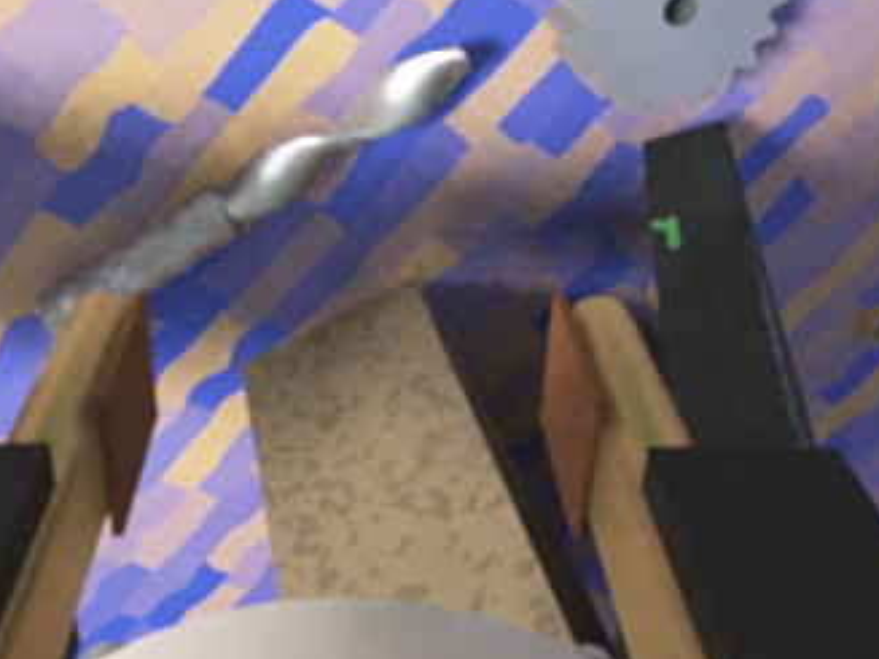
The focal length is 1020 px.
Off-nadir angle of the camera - 40 deg
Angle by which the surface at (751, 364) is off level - 90 deg
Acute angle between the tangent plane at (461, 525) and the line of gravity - 0 deg
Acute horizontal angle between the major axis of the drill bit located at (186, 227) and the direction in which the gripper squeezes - 31 deg
